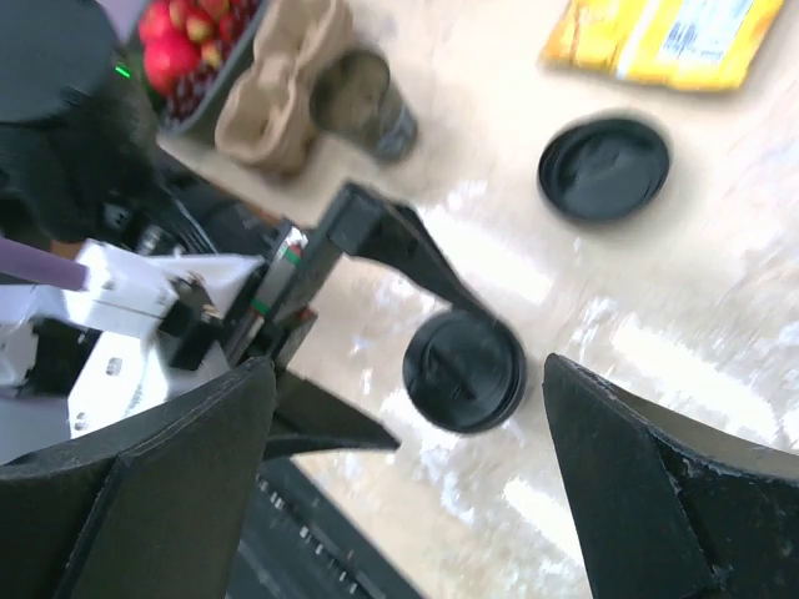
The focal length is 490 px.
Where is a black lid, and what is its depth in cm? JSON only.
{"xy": [465, 367], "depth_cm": 33.6}
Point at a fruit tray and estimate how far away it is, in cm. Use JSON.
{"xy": [187, 100], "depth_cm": 63.0}
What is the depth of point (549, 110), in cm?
45.8
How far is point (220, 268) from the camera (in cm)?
15.8
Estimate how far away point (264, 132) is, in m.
0.584
